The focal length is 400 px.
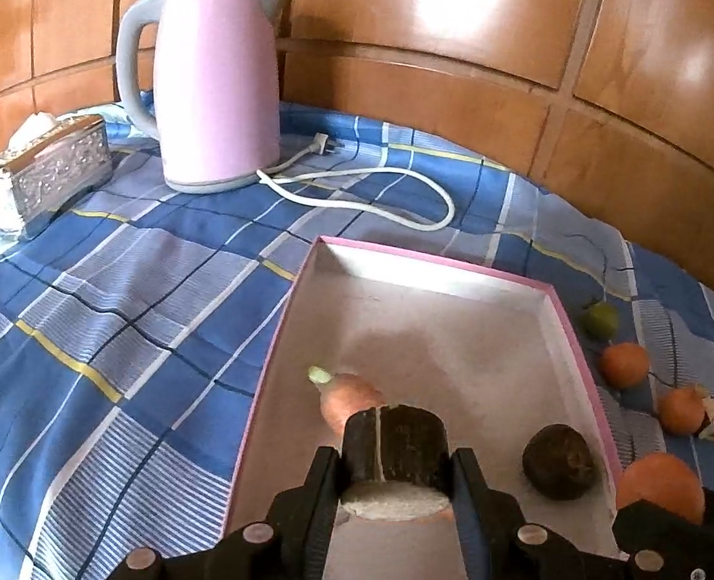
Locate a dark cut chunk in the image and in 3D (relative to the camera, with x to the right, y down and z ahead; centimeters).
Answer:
(397,453), at (1.1, 4.5, 10.2)

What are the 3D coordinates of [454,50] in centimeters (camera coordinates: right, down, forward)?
(11.3, -31.2, 43.0)

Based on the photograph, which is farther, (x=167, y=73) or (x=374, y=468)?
(x=167, y=73)

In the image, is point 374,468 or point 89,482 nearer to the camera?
point 374,468

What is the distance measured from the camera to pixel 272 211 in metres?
0.373

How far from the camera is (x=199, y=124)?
36.7 centimetres

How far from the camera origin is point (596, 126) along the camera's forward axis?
1.364ft

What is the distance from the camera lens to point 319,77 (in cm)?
50.4

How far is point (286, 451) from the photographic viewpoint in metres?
0.180

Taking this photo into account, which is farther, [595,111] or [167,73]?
[595,111]

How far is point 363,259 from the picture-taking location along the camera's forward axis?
29.4 centimetres

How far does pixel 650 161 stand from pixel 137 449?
2.000 ft

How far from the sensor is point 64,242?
0.333 metres

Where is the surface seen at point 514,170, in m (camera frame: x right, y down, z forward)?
(0.198, -0.161, 0.472)

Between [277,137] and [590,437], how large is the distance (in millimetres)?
436

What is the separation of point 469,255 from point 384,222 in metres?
0.091

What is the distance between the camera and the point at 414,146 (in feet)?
1.641

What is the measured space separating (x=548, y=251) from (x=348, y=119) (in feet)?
1.019
